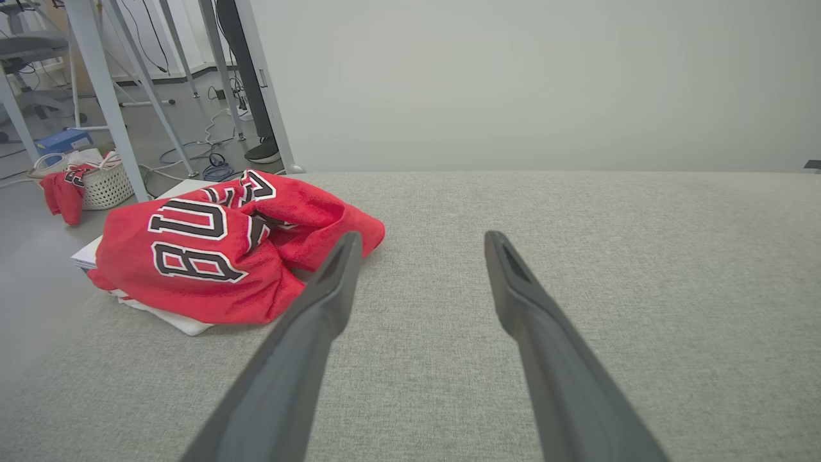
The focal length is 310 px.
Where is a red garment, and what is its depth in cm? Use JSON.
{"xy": [201, 249], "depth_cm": 21.3}
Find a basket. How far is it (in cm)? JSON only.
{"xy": [110, 190], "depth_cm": 105.3}
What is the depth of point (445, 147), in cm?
67.4
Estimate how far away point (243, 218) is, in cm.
23.1
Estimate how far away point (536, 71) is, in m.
0.561
